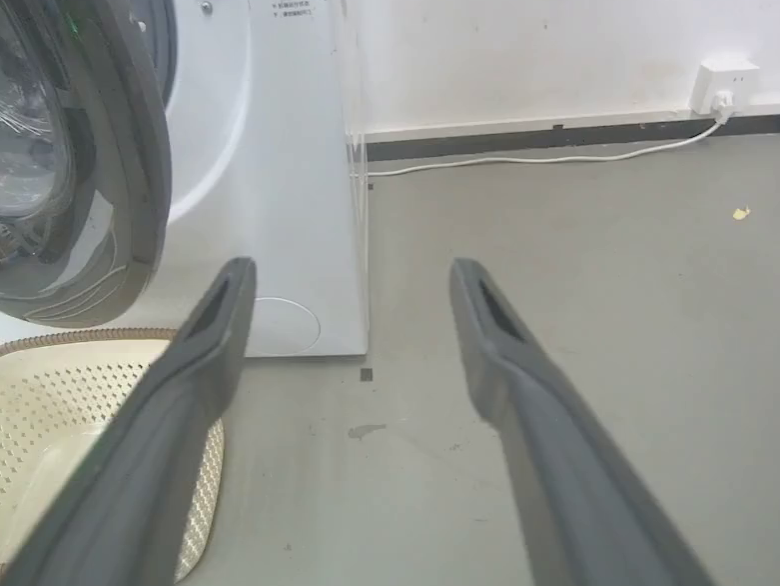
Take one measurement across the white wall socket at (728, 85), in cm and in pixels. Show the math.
Real size ≈ 11.3 cm
Edges: (695, 85), (757, 85)
Size in pixels = 757 - 695 = 62 px
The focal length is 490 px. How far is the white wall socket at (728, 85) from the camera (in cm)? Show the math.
Distance from the camera = focal length * real size / size in pixels = 490 * 11.3 / 62 = 89.3 cm
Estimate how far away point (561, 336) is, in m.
0.67
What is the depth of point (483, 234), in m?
0.85
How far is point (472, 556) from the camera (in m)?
0.48
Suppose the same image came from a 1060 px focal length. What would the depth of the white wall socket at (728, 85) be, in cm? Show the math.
Distance from the camera = focal length * real size / size in pixels = 1060 * 11.3 / 62 = 193.2 cm
